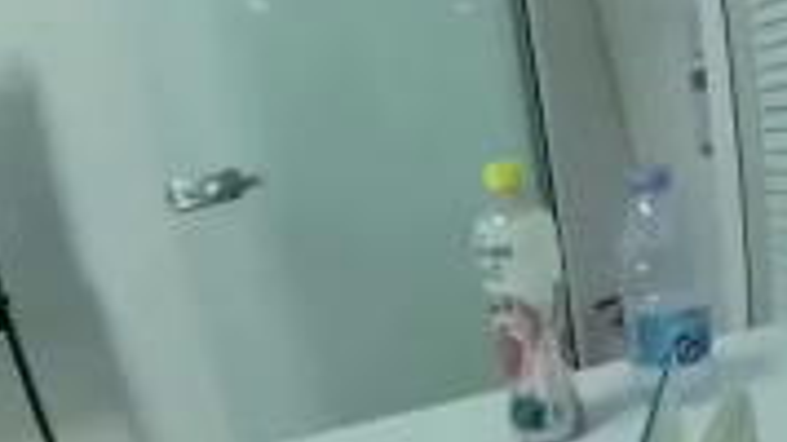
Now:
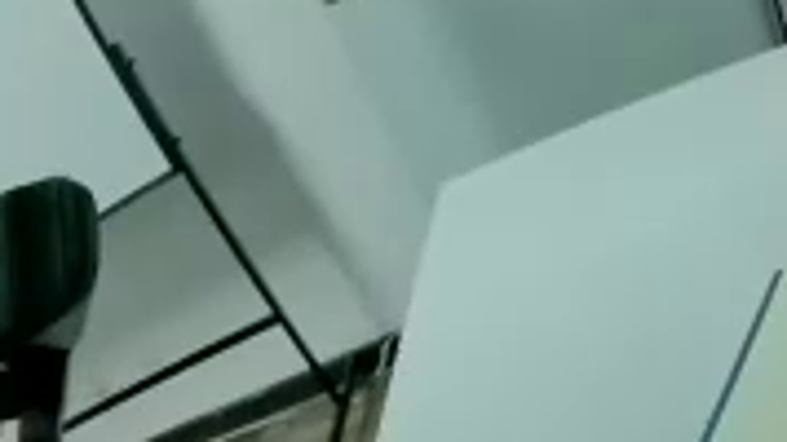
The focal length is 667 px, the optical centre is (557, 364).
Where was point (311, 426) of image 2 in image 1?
out of view
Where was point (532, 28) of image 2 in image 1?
[352, 272]
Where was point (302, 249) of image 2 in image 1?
[104, 426]
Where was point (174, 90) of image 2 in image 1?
[16, 252]
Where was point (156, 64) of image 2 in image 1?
[6, 223]
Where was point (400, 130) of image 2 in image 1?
[217, 338]
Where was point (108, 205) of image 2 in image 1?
out of view
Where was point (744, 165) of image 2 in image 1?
out of view
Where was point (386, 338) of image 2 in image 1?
out of view
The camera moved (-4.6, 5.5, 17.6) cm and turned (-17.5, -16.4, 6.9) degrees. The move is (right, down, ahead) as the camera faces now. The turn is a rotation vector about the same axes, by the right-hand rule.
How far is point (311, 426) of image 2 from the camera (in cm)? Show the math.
Same point in image 1: out of view, so can't triangulate
Depth by eye ~ 188.8 cm
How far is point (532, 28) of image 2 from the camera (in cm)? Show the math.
Same point in image 1: (352, 272)
Lens distortion: too large to triangulate
Depth by eye ~ 133.4 cm
